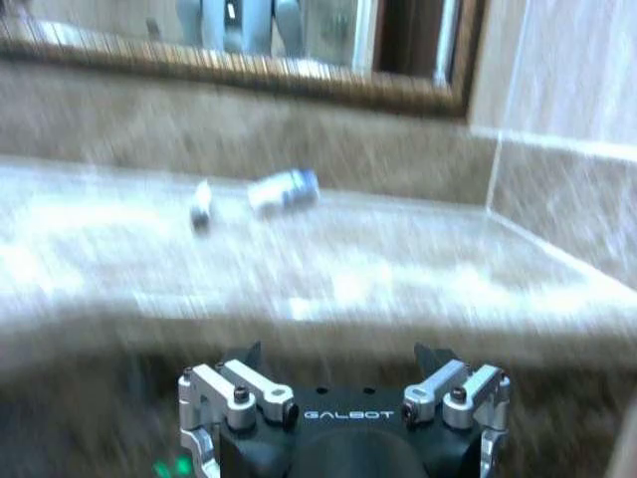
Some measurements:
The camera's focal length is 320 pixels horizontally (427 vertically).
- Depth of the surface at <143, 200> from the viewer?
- Roughly 49.4 cm.
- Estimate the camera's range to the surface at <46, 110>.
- Roughly 58.2 cm from the viewpoint.
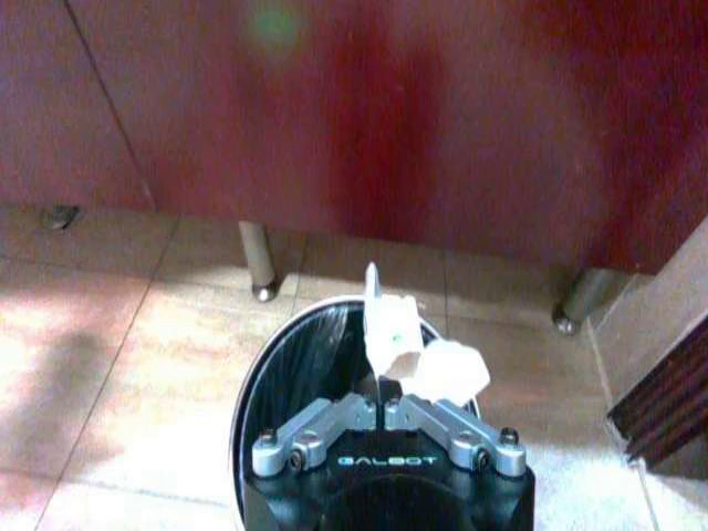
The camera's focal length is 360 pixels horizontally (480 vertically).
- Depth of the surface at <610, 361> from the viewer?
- Roughly 61.7 cm.
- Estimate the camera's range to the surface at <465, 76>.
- Roughly 37.6 cm from the viewpoint.
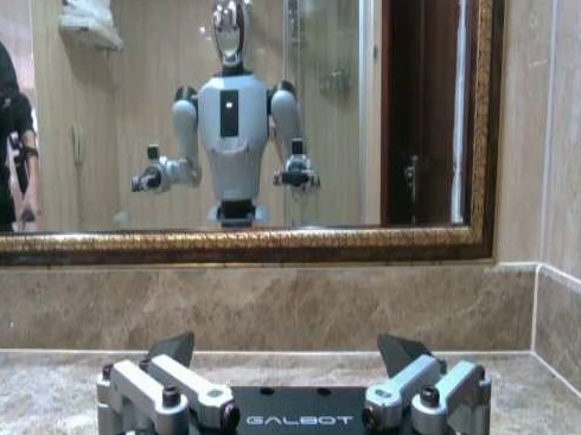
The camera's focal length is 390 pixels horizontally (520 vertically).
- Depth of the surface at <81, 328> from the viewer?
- Roughly 72.4 cm.
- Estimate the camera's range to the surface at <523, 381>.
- Roughly 63.7 cm from the viewpoint.
